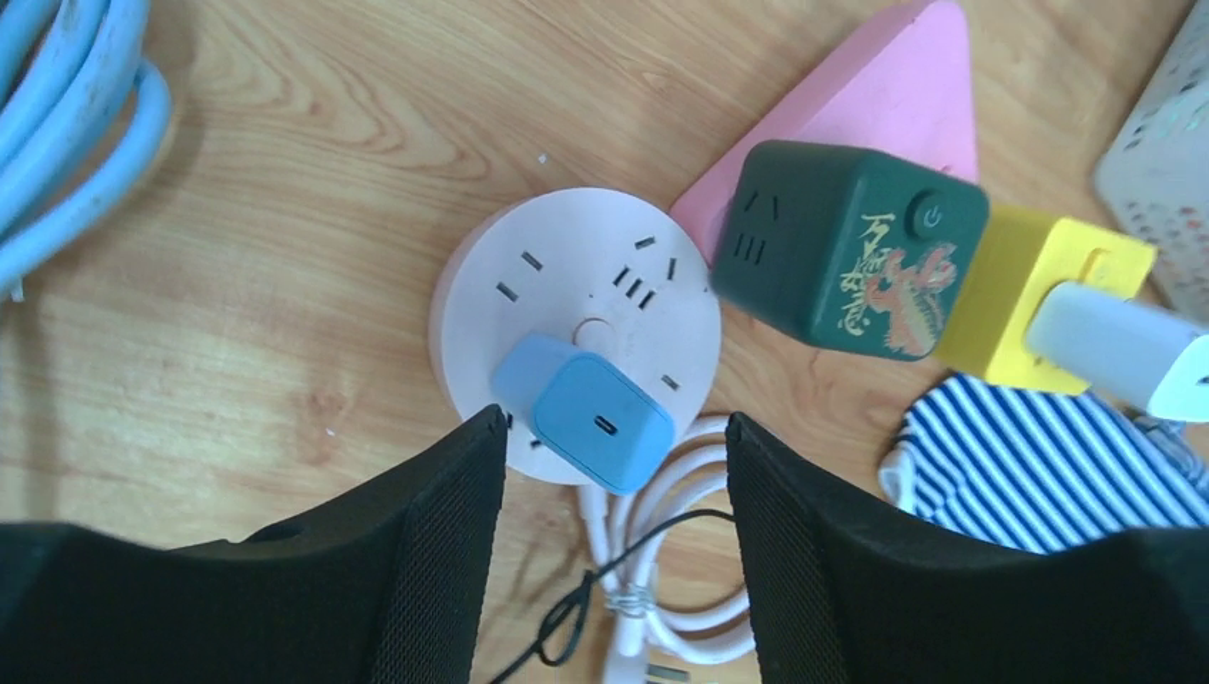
- In a copy of this image mirrored top-to-bottom, is the dark green cube socket to the right or left of the round pink socket hub?
- Right
- If the image is read out row by row starting from the top, is the blue charger plug reached after the round pink socket hub?
- Yes
- Quick one: tapping the blue charger plug to move it nearer the dark green cube socket. right or left side, as seen in the image?
- Left
- If y increases upward from the bottom of the image, is the y of the blue charger plug minus the y of the dark green cube socket positive or negative?
- Negative
